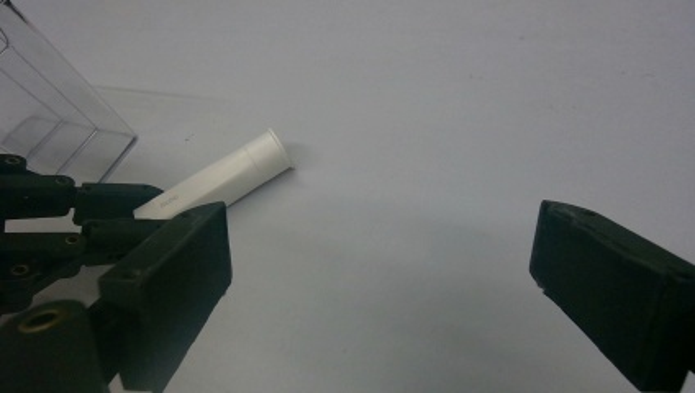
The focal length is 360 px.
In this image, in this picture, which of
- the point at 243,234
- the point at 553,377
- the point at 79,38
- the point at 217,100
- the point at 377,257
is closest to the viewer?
the point at 553,377

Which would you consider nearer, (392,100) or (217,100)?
(392,100)

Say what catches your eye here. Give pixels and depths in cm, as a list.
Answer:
- box (51, 123): 21.8 cm
- tube (238, 172): 19.1 cm

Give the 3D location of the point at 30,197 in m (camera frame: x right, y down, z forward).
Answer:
(-0.147, 0.001, 0.164)

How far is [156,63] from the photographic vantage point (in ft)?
1.016

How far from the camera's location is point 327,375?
0.147m

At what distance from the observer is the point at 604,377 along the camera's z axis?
0.130 metres

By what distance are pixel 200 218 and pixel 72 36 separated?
0.421 metres

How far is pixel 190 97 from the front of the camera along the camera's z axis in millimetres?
271

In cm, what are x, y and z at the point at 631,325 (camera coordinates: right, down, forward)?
(5.4, 2.4, 6.7)

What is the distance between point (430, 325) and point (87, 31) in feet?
1.452

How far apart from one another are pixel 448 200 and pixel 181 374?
5.87 inches

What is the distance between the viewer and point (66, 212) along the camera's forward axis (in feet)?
0.582

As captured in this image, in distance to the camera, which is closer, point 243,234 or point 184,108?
point 243,234

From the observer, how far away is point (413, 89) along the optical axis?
0.232 metres

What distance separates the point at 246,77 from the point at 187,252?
227mm

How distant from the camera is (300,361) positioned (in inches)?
5.97

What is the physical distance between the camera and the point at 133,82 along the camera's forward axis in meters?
0.298
